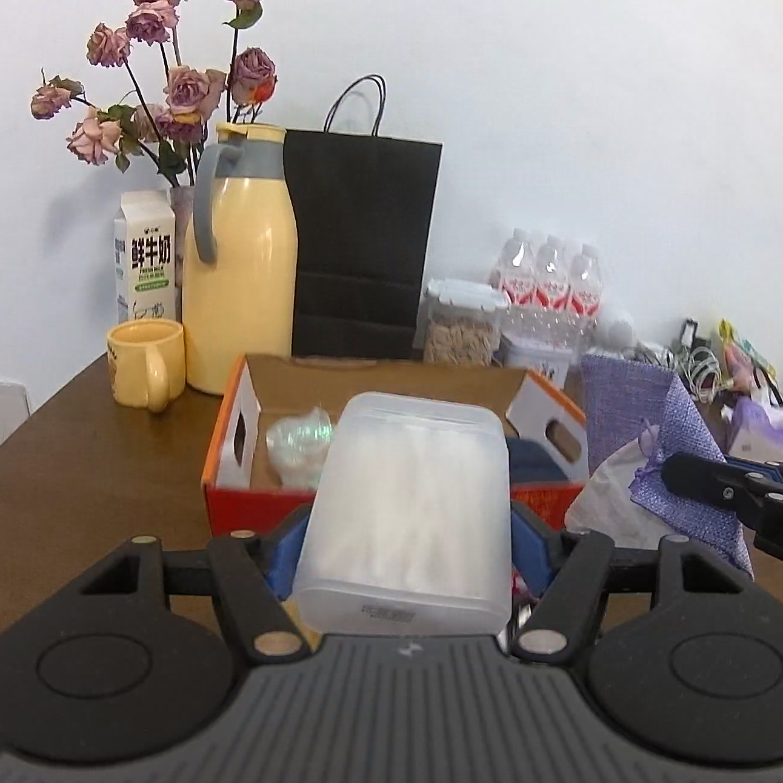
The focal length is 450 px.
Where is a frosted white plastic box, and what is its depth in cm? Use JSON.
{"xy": [409, 480], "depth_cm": 13.3}
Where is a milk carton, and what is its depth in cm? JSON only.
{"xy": [146, 262], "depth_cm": 49.6}
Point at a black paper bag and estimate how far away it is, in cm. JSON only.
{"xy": [361, 244], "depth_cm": 58.4}
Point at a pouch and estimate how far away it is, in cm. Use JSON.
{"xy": [646, 414], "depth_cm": 20.6}
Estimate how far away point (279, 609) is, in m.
0.068
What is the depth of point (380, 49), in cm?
54.7
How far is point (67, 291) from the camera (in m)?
0.650
